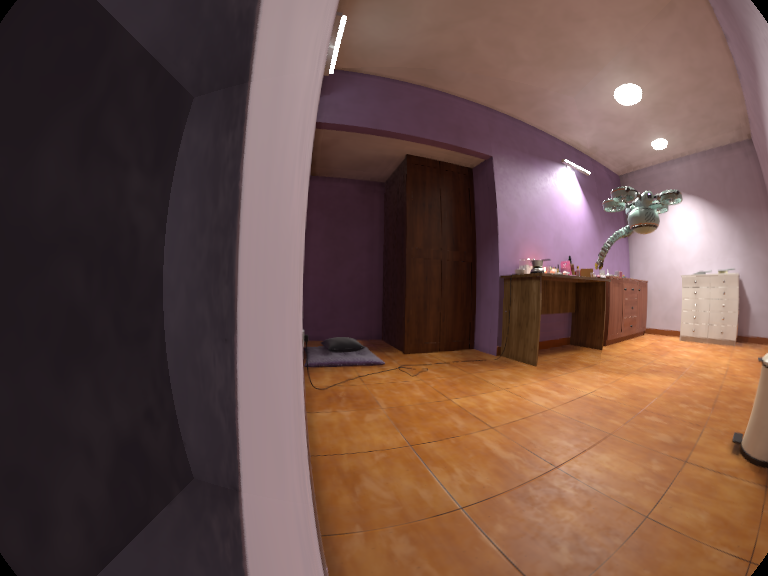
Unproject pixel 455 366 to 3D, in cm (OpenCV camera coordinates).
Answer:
(56.6, 62.1, 211.9)

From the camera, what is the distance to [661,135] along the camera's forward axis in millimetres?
1906

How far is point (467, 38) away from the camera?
60.80 inches

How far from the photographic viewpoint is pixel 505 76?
192.9 cm

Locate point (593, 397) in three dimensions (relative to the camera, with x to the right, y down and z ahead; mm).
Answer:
(1188, 621, 1201)

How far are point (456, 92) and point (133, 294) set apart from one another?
3074mm

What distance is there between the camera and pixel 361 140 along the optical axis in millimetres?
2332

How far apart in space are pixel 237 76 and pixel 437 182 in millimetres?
2689

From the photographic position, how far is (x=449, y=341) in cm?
270.6

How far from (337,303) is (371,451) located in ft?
7.887

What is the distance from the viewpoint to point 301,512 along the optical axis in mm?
67

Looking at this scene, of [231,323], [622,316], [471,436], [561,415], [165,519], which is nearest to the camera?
[165,519]

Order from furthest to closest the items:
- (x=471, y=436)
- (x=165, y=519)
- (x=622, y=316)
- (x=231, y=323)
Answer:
(x=622, y=316) > (x=471, y=436) > (x=231, y=323) > (x=165, y=519)

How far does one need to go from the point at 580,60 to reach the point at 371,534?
3223 mm

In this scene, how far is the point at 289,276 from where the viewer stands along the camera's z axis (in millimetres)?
87

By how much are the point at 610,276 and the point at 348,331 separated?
10.250 ft

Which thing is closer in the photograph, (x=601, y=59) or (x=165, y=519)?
(x=165, y=519)

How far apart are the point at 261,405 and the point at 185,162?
0.230 meters

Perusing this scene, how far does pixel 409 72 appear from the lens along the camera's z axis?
6.751ft

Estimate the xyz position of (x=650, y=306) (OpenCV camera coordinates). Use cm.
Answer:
(403.6, 28.0, 289.6)

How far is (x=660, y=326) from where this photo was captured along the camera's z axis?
106.11 inches

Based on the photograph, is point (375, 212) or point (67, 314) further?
point (375, 212)

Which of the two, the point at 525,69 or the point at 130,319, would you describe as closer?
the point at 130,319
